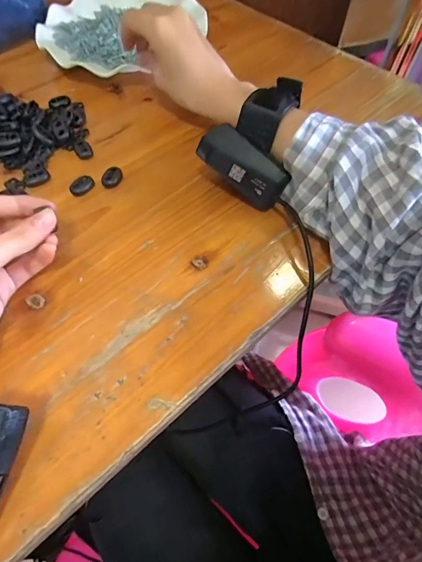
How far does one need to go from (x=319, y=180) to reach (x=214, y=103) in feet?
0.427

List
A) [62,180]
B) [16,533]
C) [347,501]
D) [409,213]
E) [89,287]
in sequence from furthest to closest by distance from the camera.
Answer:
[347,501] > [62,180] > [89,287] > [409,213] > [16,533]

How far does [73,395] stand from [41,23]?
0.431m

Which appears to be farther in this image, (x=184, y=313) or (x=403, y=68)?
(x=403, y=68)

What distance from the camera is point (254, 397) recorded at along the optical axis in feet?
1.637

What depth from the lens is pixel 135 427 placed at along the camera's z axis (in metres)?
0.206

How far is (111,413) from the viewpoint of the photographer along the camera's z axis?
0.685 ft

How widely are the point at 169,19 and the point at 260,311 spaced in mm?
250

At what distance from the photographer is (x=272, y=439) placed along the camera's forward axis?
0.430 metres

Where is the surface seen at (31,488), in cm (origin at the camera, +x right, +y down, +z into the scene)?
(-9.7, 11.2, 18.9)

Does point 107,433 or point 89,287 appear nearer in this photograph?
point 107,433

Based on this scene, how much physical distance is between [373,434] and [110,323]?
0.419 m

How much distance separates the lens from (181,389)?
21.7 cm

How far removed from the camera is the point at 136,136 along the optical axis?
337 mm

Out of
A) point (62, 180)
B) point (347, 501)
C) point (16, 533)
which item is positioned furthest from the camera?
point (347, 501)

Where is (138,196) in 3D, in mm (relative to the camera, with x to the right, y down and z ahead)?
(-62, -72, 299)

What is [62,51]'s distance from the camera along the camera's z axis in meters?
0.378

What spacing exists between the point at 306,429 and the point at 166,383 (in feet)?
1.019

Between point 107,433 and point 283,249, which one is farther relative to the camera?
point 283,249

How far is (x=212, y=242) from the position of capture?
272mm

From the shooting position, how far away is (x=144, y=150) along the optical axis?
1.067ft

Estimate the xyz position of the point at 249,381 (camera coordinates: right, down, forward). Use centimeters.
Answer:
(5.8, 15.1, 52.7)

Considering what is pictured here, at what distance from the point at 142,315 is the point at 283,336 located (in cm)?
87.2
